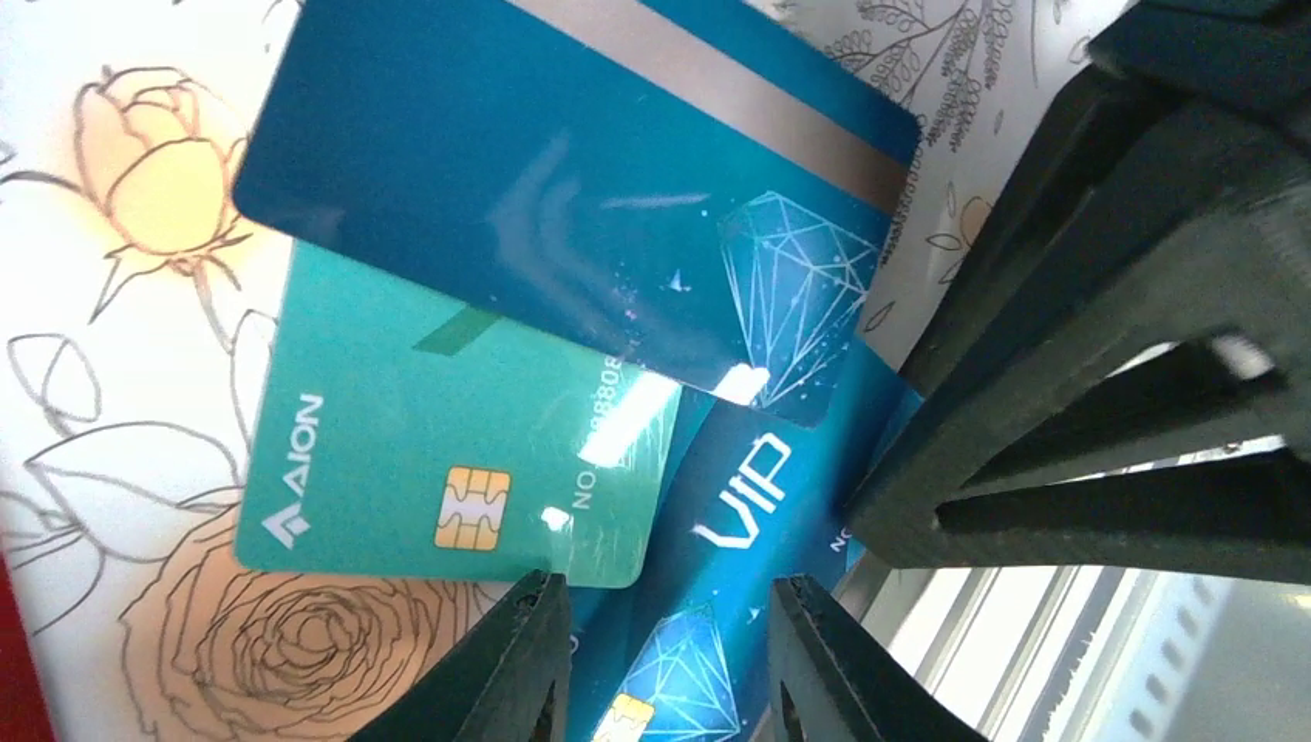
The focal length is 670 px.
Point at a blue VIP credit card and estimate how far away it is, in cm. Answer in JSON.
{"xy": [612, 166], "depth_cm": 9.1}
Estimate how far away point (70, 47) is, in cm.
6.6
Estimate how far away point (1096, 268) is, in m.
0.07
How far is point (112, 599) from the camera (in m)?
0.07
